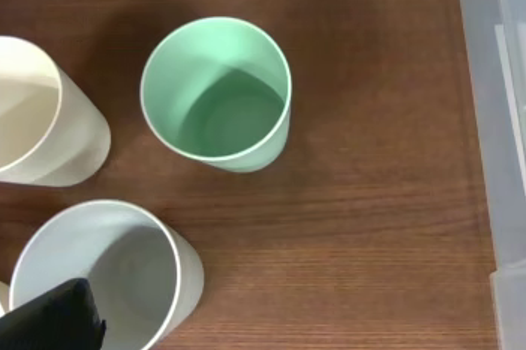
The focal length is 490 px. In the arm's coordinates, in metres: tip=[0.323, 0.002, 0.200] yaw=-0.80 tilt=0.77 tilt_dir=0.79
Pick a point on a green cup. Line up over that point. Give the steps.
Green cup: pixel (216, 80)
Spot straight below the gripper: (342, 294)
Offset right in the picture: about -0.080 m
Offset up in the picture: about 0.130 m
Picture right, in the arm's axes = (cos(yaw), sin(yaw)) = (cos(-0.80), sin(-0.80)) = (0.697, -0.717)
Picture up, in the arm's axes = (-sin(yaw), cos(yaw)) = (0.717, 0.697)
Move = offset right * picture right + offset up * picture up = -0.080 * (0.697, -0.717) + 0.130 * (0.717, 0.697) = (0.037, 0.148) m
New position = tip + move = (0.323, 0.002) + (0.037, 0.148) = (0.360, 0.150) m
Distance to move = sqrt(0.037^2 + 0.148^2) = 0.153 m
Already lined up (within 0.02 m)? 0.153 >= 0.02, so no
